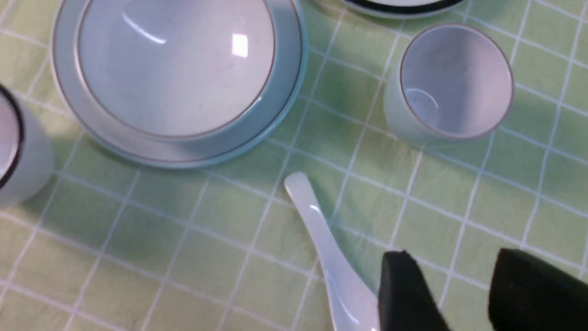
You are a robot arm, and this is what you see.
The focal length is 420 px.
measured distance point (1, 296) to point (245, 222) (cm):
17.0
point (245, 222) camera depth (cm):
30.3
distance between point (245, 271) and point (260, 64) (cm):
14.6
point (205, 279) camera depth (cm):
29.4
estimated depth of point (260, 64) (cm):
28.9
